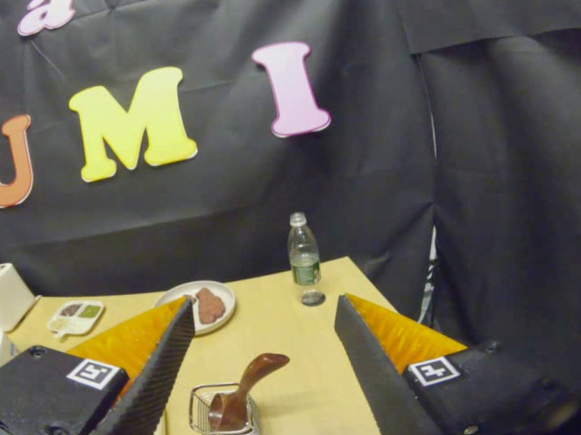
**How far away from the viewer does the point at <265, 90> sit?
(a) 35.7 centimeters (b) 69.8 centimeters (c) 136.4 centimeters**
b

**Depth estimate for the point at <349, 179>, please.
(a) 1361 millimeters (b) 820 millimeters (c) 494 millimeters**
b

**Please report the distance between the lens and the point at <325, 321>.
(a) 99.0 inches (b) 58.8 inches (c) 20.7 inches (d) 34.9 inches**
c

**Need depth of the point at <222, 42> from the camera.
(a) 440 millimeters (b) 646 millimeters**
b

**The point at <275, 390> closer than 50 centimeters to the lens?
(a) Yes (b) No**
a

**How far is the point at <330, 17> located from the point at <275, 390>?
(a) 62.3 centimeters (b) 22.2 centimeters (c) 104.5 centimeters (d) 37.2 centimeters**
c

